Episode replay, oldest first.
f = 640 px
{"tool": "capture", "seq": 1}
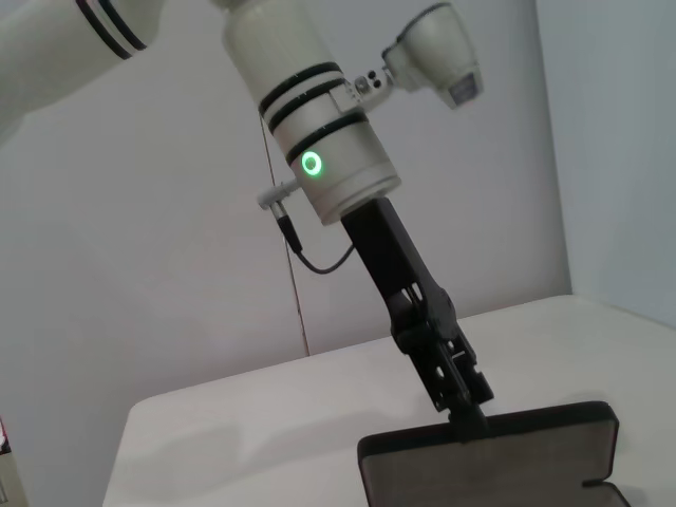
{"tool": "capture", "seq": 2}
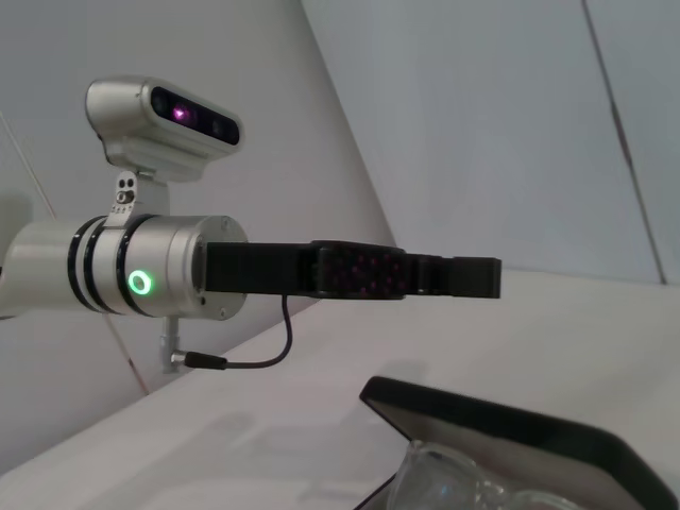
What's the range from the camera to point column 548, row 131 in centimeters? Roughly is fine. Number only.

60

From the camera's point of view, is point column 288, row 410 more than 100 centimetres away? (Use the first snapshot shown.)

No.

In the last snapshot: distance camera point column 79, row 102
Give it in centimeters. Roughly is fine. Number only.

72

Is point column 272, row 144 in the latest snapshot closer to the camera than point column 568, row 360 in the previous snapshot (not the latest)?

No.

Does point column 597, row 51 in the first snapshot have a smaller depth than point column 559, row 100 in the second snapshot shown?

No.

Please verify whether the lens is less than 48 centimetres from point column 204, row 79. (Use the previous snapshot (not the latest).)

No.

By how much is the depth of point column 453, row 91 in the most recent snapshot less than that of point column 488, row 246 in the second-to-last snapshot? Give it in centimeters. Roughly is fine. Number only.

22

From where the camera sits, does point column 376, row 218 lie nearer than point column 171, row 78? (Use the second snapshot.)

No.

